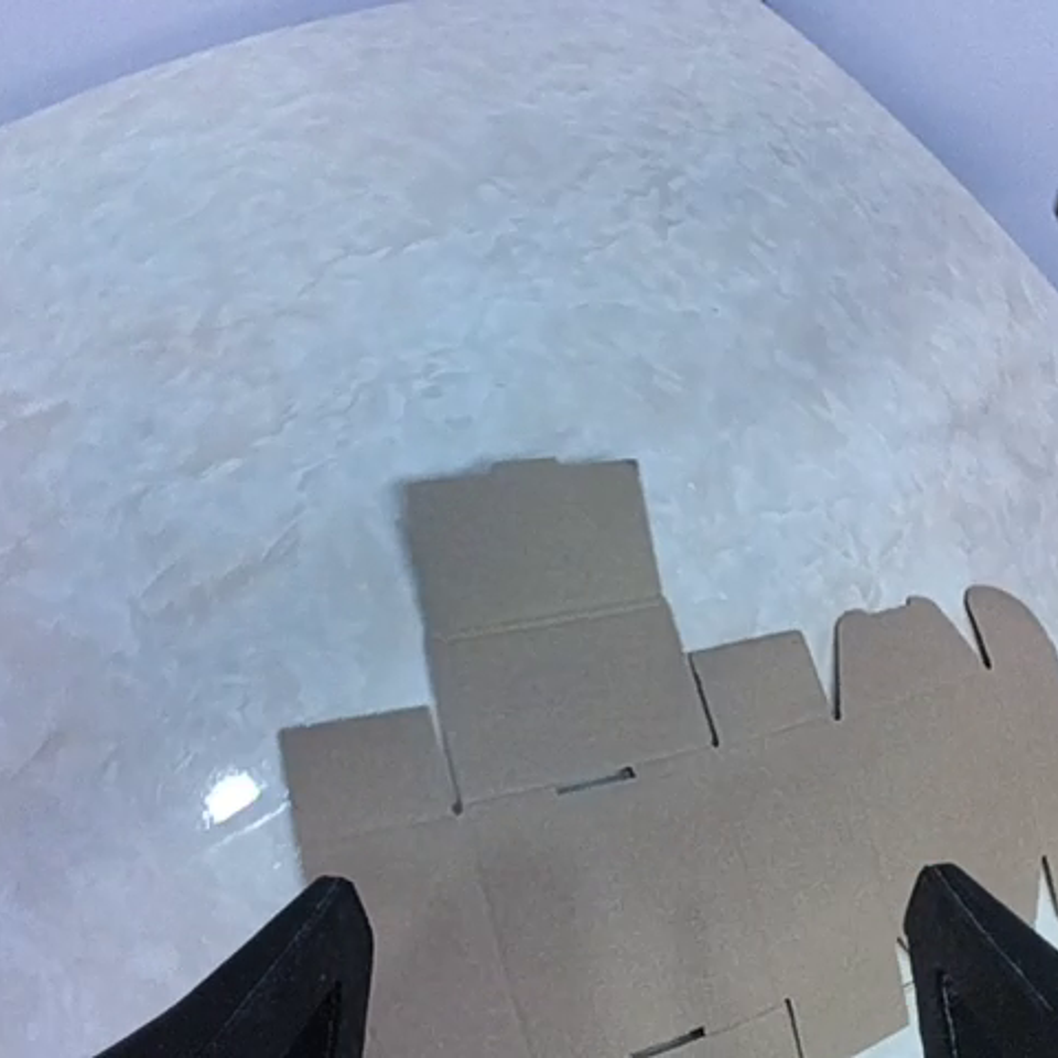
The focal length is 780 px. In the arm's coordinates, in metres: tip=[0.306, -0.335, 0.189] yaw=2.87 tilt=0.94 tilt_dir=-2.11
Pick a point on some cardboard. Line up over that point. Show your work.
Cardboard: at (563, 682)
Going straight down, the gripper lands at: (457, 888)
Error right in the picture ≈ 0.037 m
Error up in the picture ≈ 0.080 m
Picture right, in the arm's axes = (cos(yaw), sin(yaw)) = (cos(2.87), sin(2.87)) = (-0.963, 0.268)
Picture up, in the arm's axes = (-sin(yaw), cos(yaw)) = (-0.268, -0.963)
Move = error right × picture right + error up × picture up = 0.037 × (-0.963, 0.268) + 0.080 × (-0.268, -0.963) = (-0.057, -0.067) m
Target = tip + move = (0.306, -0.335) + (-0.057, -0.067) = (0.249, -0.402) m
Distance to move = √((-0.057)² + (-0.067)²) = 0.088 m
Lined up before moving (within 0.02 m)? 0.088 ≥ 0.02, so no
